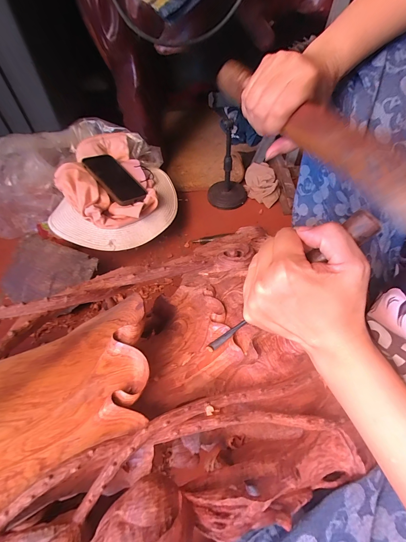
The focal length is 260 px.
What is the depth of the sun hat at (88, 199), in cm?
63.1
